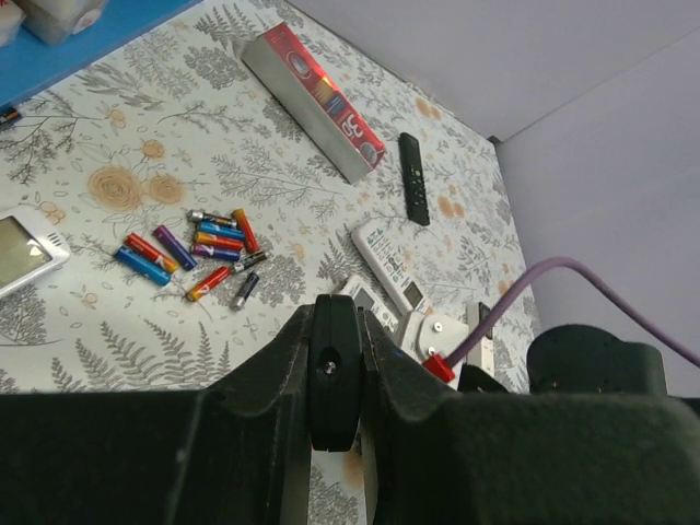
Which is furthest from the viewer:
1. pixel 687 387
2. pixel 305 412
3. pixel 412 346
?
pixel 687 387

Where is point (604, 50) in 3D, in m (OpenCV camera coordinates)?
(0.472, -0.387, 0.760)

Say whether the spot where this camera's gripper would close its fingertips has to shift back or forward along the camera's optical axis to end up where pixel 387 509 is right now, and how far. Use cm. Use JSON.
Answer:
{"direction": "back", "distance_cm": 8.1}

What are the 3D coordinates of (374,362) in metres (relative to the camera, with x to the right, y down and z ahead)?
(0.007, 0.021, 0.094)

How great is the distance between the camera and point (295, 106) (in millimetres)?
501

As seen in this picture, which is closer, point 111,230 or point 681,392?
point 111,230

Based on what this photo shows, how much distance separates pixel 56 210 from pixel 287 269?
200mm

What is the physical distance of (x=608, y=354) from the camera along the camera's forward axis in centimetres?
24.0

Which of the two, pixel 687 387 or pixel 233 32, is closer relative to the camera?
pixel 233 32

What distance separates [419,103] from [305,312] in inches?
28.02

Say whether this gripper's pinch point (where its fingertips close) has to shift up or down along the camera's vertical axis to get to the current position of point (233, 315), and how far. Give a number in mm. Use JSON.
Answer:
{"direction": "down", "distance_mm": 24}

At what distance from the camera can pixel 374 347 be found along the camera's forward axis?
10.4cm

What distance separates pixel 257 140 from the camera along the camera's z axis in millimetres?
463

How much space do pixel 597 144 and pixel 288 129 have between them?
64.5cm

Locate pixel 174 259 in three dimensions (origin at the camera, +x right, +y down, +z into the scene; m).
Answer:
(-0.137, -0.006, 0.351)

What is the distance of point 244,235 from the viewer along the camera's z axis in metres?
0.400

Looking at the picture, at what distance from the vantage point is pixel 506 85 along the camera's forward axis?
822 millimetres

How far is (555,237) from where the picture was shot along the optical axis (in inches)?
33.34

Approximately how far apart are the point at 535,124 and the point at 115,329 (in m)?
0.925

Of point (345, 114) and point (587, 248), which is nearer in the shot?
point (345, 114)

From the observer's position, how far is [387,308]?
50.3cm

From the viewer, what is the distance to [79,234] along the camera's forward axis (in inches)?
12.18

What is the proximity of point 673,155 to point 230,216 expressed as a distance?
75.2 centimetres

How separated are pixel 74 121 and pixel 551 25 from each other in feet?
2.386

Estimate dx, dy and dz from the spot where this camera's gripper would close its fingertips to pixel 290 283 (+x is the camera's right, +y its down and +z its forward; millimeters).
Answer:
(-49, -1, 276)

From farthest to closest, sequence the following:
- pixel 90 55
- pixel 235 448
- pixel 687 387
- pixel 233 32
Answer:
pixel 687 387, pixel 233 32, pixel 90 55, pixel 235 448

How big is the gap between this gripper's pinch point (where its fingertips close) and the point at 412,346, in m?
0.137
